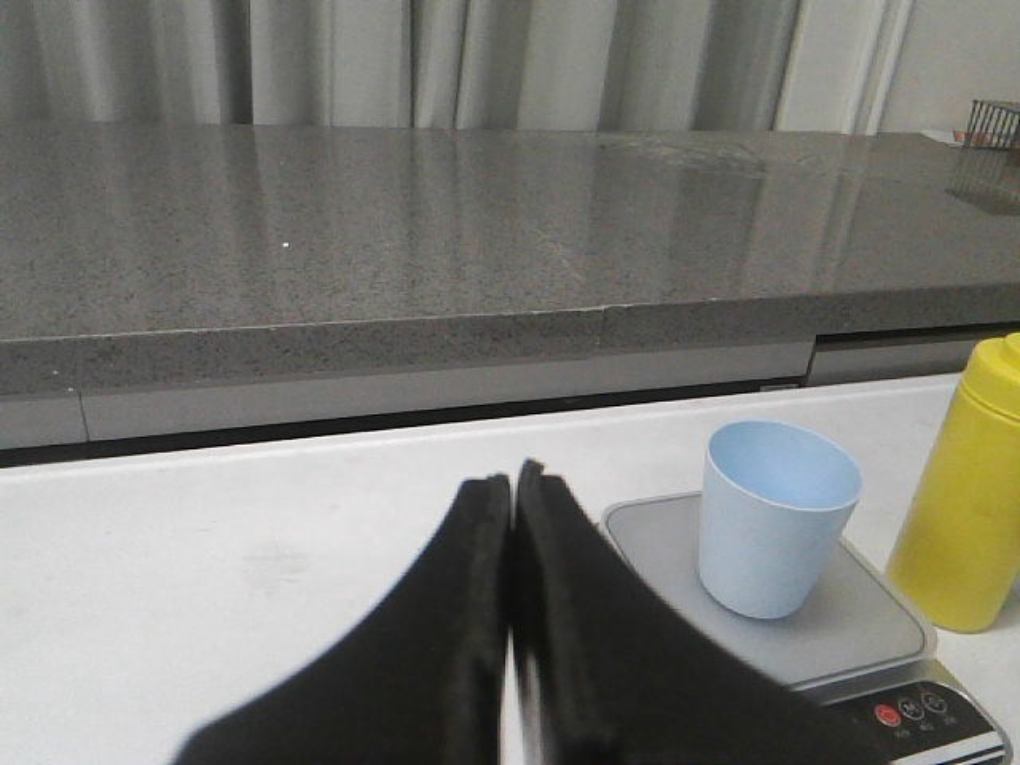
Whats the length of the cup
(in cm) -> 9.9
